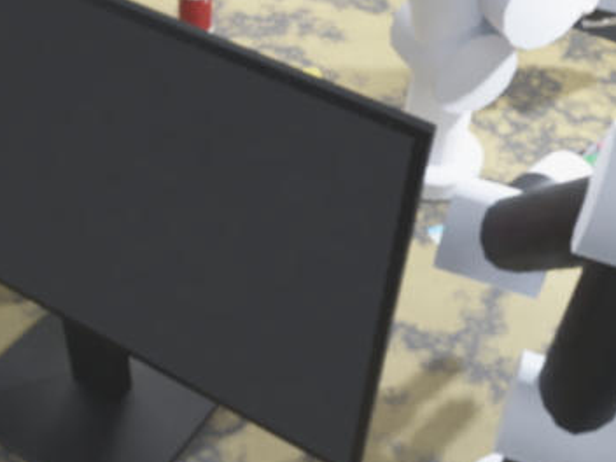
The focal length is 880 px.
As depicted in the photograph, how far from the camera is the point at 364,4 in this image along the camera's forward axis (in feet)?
4.882

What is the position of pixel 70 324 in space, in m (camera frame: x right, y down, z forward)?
(-0.220, 0.087, 0.825)

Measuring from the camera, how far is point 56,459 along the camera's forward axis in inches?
32.72

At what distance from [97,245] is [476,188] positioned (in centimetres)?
32.0

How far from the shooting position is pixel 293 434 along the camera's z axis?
71.5cm

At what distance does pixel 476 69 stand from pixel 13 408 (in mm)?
622

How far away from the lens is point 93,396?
883 mm

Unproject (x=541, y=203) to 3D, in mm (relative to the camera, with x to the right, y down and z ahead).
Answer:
(172, -20, 640)

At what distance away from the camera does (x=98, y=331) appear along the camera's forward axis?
30.81 inches

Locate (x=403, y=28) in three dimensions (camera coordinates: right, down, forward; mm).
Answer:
(115, -243, 1055)

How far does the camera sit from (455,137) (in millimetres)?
1113

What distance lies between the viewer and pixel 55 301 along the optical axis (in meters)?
0.792

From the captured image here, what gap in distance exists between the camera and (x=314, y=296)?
59.2 centimetres

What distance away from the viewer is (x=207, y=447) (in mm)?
862
